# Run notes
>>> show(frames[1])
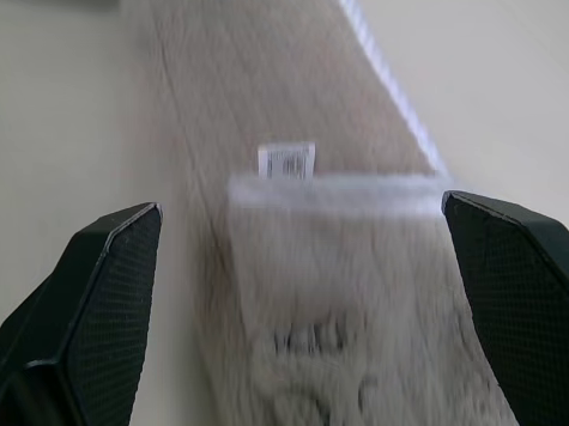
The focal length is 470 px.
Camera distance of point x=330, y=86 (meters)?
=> That's 0.200 metres.
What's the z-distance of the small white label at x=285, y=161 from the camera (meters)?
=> Depth: 0.163 metres.
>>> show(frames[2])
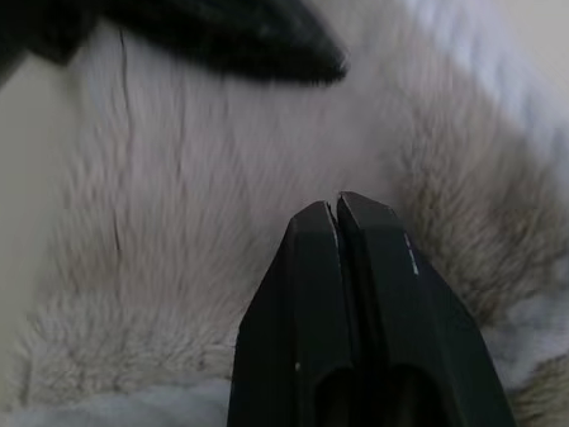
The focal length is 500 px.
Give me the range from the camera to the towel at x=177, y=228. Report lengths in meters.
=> Maybe 0.101 metres.
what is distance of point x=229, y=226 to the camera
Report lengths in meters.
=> The depth is 0.103 metres.
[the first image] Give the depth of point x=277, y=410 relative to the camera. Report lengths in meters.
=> About 0.108 metres.
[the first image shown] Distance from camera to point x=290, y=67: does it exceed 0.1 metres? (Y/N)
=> Y
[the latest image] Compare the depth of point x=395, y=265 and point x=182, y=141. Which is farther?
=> Point x=182, y=141 is further.
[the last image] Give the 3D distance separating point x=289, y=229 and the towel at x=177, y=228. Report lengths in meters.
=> roughly 0.031 metres
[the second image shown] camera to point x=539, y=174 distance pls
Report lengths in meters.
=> 0.087 metres, roughly.
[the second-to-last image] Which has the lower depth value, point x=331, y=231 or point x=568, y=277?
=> Should be point x=568, y=277.
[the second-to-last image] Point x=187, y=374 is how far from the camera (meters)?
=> Looks like 0.115 metres.
